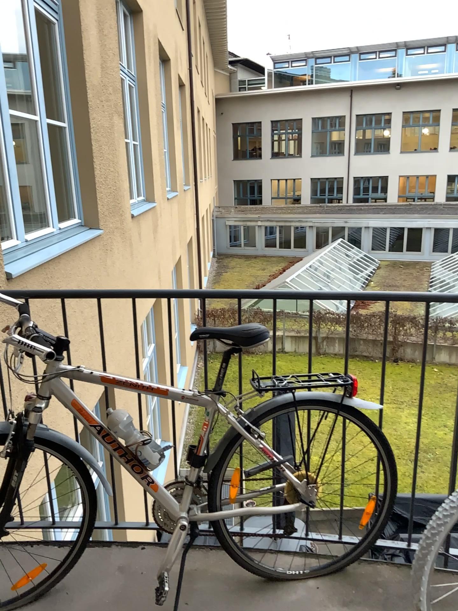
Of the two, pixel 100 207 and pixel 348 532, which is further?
pixel 100 207

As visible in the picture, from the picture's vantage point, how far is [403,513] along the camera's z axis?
74.0 inches

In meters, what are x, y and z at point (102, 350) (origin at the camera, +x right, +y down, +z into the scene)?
(-0.91, 0.33, 3.65)

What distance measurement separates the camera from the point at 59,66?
372 cm

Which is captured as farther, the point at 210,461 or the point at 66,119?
the point at 66,119

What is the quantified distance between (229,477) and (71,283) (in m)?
2.27

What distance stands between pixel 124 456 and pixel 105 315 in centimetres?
266

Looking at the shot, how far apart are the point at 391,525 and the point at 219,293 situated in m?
1.09

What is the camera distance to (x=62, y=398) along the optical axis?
5.49 ft

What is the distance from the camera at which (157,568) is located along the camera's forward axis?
73.8 inches

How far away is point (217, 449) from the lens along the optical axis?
1738 millimetres

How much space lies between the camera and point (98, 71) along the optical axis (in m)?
4.01

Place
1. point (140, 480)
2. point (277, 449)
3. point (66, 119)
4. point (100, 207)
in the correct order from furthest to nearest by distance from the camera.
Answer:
point (100, 207) > point (66, 119) > point (277, 449) > point (140, 480)

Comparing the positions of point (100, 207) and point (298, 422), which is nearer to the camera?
point (298, 422)

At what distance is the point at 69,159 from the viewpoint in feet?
12.7

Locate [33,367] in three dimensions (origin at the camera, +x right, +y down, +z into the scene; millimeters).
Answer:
(-859, 273, 2233)

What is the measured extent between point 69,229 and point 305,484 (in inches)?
105

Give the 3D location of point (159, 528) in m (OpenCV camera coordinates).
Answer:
(-0.25, 0.80, 1.84)

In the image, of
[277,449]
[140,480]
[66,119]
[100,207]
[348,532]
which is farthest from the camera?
[100,207]

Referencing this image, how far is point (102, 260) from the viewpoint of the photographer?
419 cm

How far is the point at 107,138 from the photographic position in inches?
168

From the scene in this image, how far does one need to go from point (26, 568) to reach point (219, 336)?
110cm

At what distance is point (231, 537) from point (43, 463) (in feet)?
4.45
